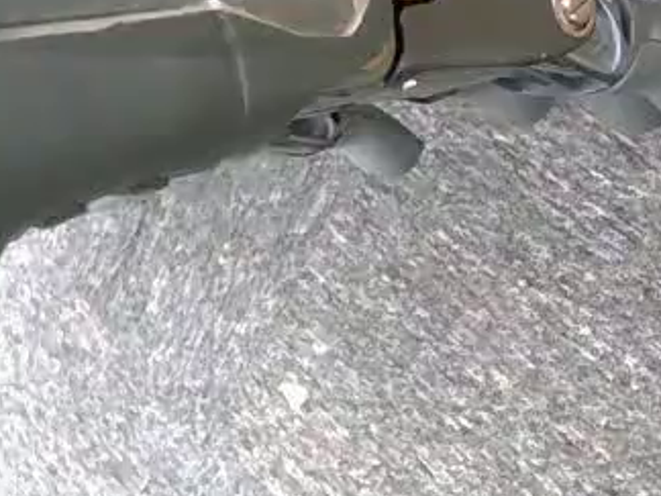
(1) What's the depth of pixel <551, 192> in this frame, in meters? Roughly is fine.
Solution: In this image, the depth of pixel <551, 192> is roughly 0.41 m.
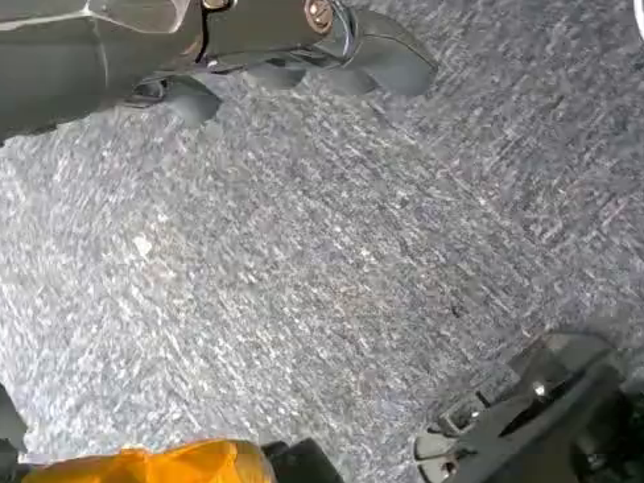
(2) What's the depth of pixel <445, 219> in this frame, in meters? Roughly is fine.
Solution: In this image, the depth of pixel <445, 219> is roughly 0.37 m.
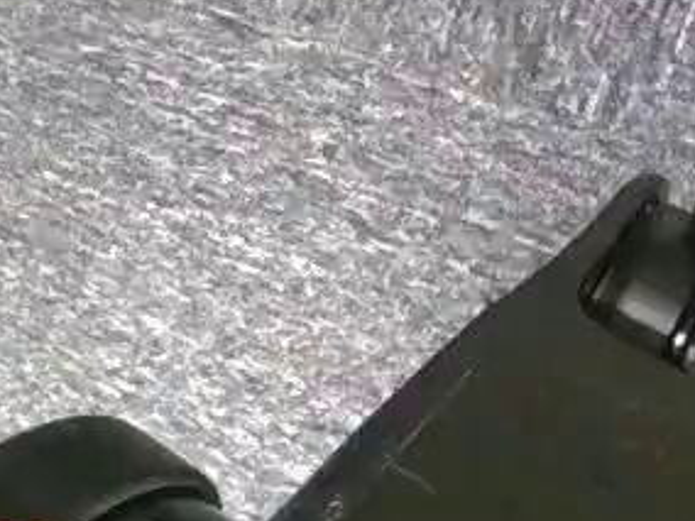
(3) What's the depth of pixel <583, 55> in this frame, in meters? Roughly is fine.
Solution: In this image, the depth of pixel <583, 55> is roughly 0.37 m.
